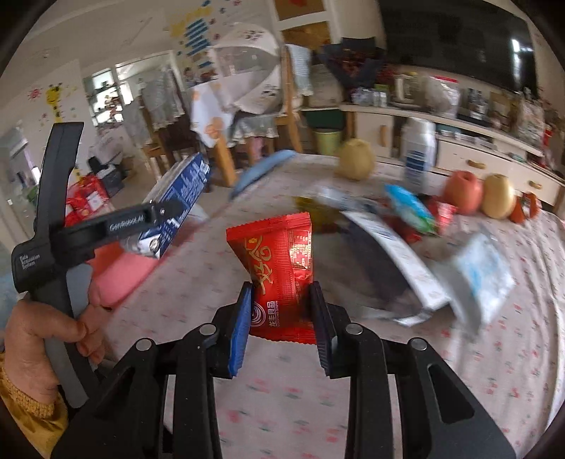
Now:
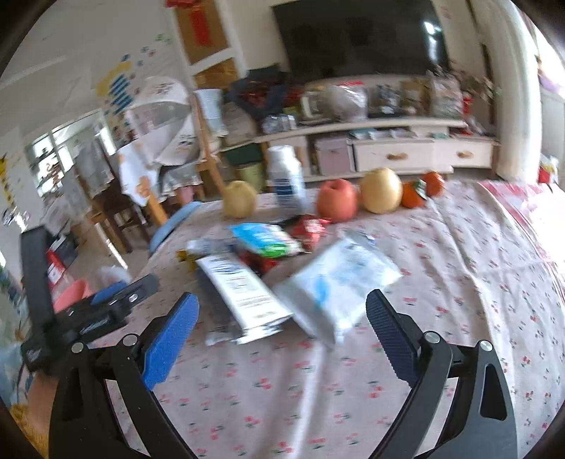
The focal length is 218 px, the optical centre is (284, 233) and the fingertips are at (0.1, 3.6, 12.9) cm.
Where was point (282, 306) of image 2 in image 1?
[441, 288]
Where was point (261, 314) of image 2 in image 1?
[430, 292]
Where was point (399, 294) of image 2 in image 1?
[512, 300]
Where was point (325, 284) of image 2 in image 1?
[477, 274]
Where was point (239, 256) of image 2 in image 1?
[383, 220]
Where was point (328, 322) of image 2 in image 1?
[478, 313]
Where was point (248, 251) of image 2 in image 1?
[397, 218]
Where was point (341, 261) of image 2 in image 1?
[483, 254]
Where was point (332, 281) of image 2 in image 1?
[481, 273]
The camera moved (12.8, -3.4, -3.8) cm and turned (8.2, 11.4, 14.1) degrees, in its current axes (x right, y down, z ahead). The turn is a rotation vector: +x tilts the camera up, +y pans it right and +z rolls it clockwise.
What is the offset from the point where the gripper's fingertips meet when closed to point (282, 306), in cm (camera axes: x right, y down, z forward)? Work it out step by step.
Match in image 1: (441, 288)
Lens distortion: too large to triangulate
Depth by eye ≈ 22.2 cm
Right of the camera ≈ -0.2 cm
Down from the camera ≈ 7.7 cm
From the fingertips = (right, down, depth) - fingertips = (-0.2, 7.7, 22.2) - (0.1, 3.6, 12.9) = (-0.3, 4.1, 9.3) cm
Would the fingertips close on that exact spot? no
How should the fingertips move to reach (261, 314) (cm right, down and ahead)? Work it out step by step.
Match in image 1: (430, 292)
Lens distortion: too large to triangulate
Depth by eye ≈ 20.1 cm
Right of the camera ≈ -2.2 cm
Down from the camera ≈ 7.8 cm
From the fingertips = (right, down, depth) - fingertips = (-2.2, 7.8, 20.1) - (0.1, 3.6, 12.9) = (-2.3, 4.2, 7.2) cm
Would the fingertips close on that exact spot? no
